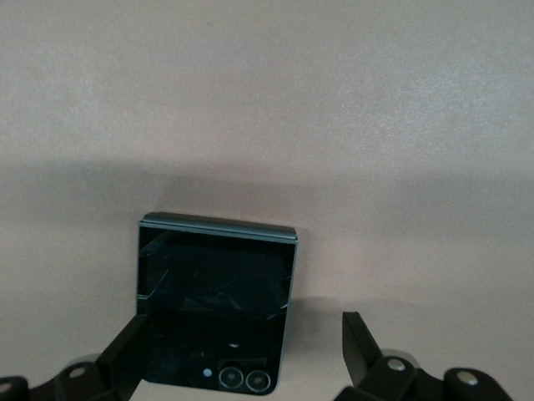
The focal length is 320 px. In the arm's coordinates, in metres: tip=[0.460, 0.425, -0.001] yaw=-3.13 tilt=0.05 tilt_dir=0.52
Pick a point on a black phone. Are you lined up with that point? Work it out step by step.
Black phone: at (215, 301)
Going straight down, the gripper lands at: (247, 319)
Offset right in the picture ≈ -0.014 m
Offset up in the picture ≈ 0.015 m
Picture right, in the arm's axes = (cos(yaw), sin(yaw)) = (cos(-3.13), sin(-3.13)) = (-1.000, -0.012)
Picture up, in the arm's axes = (-sin(yaw), cos(yaw)) = (0.012, -1.000)
Move = offset right × picture right + offset up × picture up = -0.014 × (-1.000, -0.012) + 0.015 × (0.012, -1.000) = (0.014, -0.015) m
New position = tip + move = (0.460, 0.425) + (0.014, -0.015) = (0.474, 0.410) m
Length of the move = √(0.014² + (-0.015)²) = 0.021 m
Lined up (within 0.02 m)? 0.021 ≥ 0.02, so no
